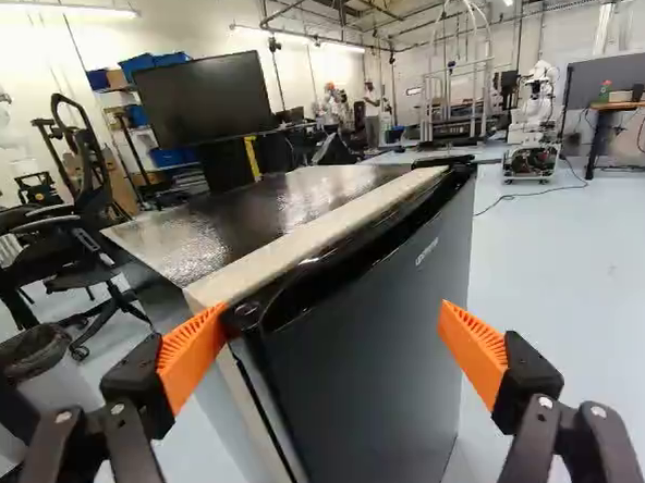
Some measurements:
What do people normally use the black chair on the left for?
Sitting on.
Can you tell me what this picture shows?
An open gripper with orange fingers is in front of a small dark fridge in a bright workshop or lab, with a large screen, a black chair and some people in the background.
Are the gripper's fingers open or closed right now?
The gripper is open, with a wide gap between its fingers.
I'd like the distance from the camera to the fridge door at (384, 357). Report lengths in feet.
~0.9 feet
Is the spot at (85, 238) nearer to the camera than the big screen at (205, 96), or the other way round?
The spot at (85, 238)
